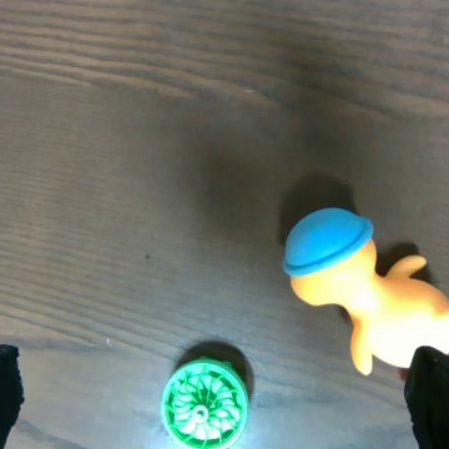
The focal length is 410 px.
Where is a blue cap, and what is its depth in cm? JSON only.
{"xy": [331, 232], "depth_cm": 21.4}
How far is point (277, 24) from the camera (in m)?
0.288
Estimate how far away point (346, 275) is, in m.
0.213
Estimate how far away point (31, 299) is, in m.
0.281
